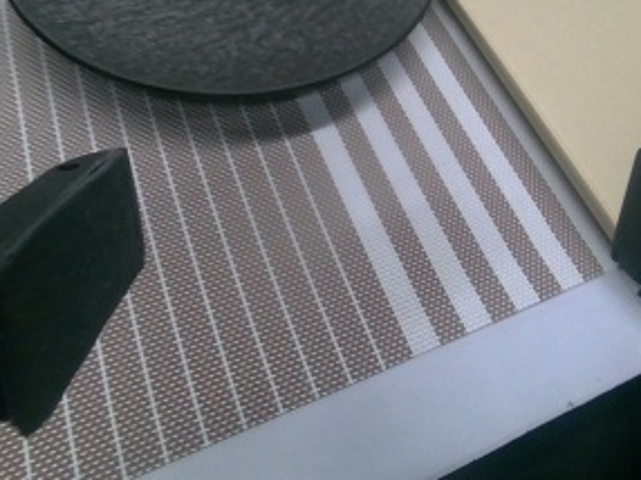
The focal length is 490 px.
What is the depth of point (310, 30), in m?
0.221
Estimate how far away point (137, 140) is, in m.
0.201
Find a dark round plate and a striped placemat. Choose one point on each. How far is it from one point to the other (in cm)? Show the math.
Dark round plate: at (220, 1), depth ≈ 22.8 cm
Striped placemat: at (321, 268), depth ≈ 18.6 cm
Gap across the image ≈ 13.0 cm
Depth gap = 22.8 − 18.6 = 4.2 cm
Total distance = √(gap across the image² + depth gap²) = √(13.0² + 4.2²) = 13.7 cm
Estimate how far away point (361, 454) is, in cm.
16.0
